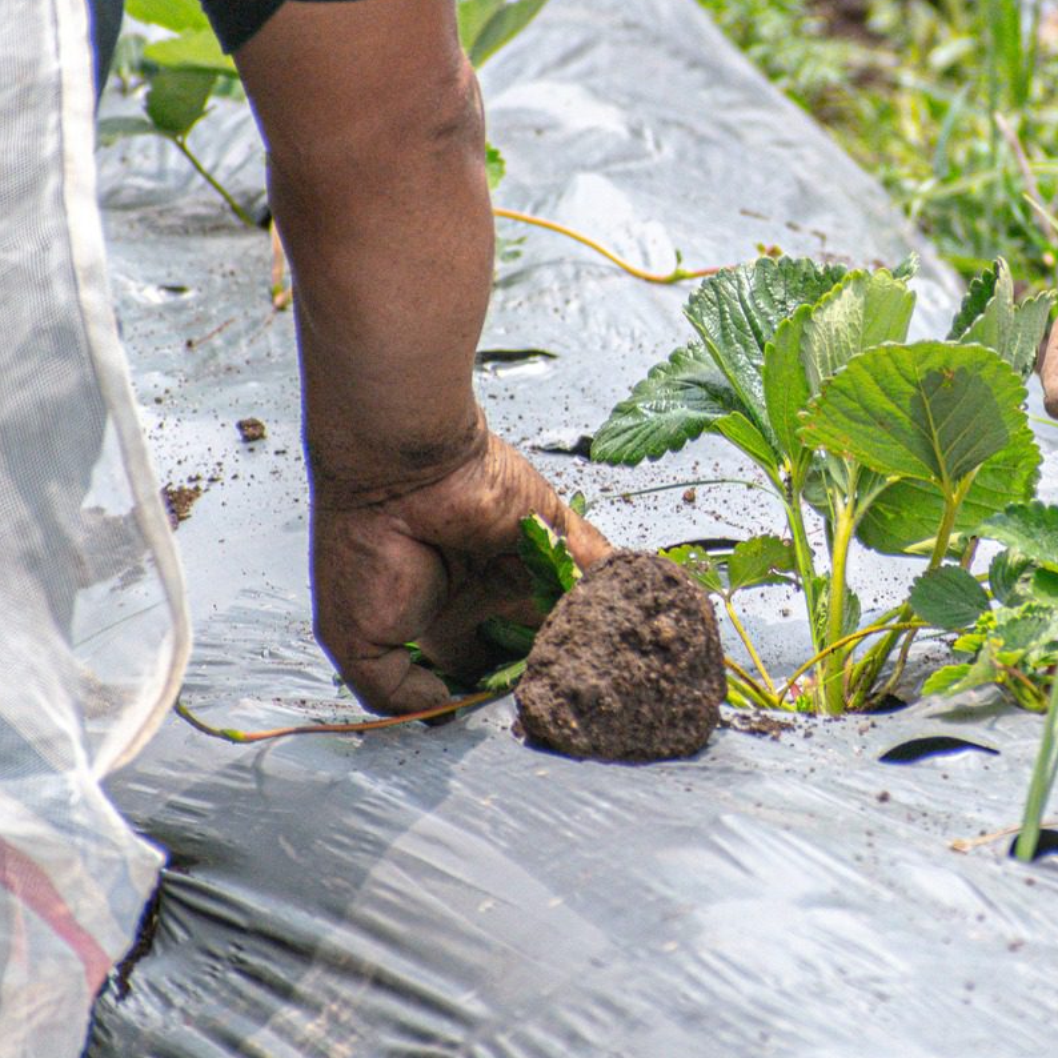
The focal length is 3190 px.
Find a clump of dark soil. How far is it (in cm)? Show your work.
Location: (625, 665)
Edge pixels: (554, 749), (693, 582)
Span in pixels = √((693 − 554)² + (749 − 582)²) = 217 px
Actual span ≈ 7.7 cm
Distance from the camera = focal length × actual span ÷ span in pixels = 3190 × 7.7 ÷ 217 = 113.2 cm
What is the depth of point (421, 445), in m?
1.20
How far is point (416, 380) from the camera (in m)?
1.20
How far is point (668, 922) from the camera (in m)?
1.02
